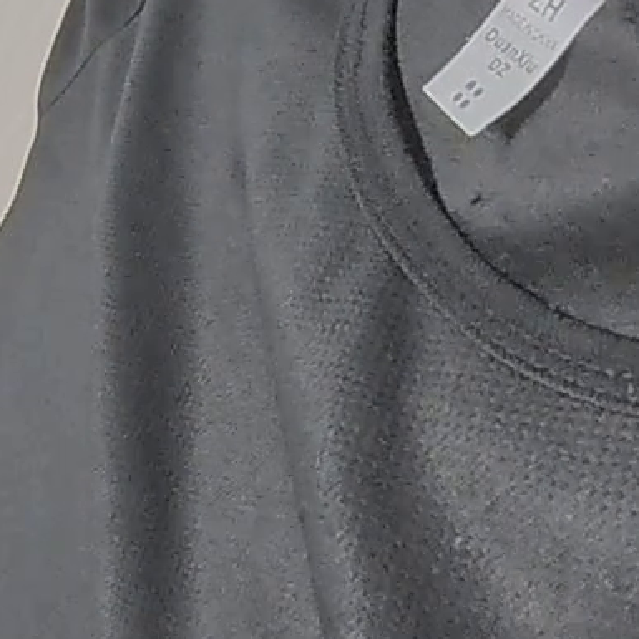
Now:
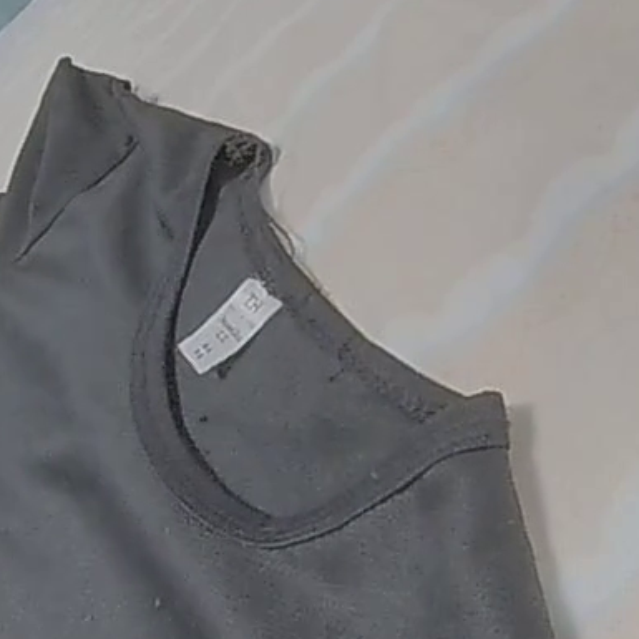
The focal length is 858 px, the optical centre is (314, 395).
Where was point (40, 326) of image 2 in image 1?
[186, 101]
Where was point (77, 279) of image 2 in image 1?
[224, 23]
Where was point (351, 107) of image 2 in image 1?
out of view
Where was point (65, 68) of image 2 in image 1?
out of view
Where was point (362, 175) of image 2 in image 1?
out of view
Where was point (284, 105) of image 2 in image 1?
out of view
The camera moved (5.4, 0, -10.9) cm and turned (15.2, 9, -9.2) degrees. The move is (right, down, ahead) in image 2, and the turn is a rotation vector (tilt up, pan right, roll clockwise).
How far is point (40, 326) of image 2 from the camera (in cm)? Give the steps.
Match in image 1: (186, 101)
Lens distortion: too large to triangulate
Estimated depth: about 35.4 cm
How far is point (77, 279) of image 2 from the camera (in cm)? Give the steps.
Match in image 1: (224, 23)
Lens distortion: too large to triangulate
Estimated depth: about 35.3 cm
